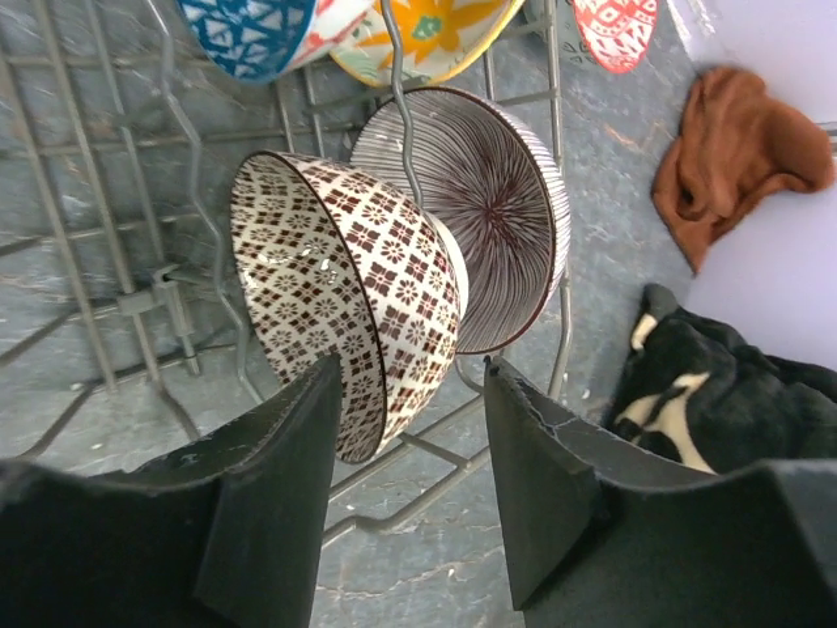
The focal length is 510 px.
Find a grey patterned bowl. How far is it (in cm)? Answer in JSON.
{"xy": [489, 177], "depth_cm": 22.1}
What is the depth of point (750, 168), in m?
0.62
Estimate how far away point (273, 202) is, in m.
0.20
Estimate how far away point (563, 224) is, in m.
0.19
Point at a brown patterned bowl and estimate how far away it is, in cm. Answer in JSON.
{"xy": [330, 300], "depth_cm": 22.6}
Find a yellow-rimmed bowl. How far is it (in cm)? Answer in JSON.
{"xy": [446, 33], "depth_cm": 22.6}
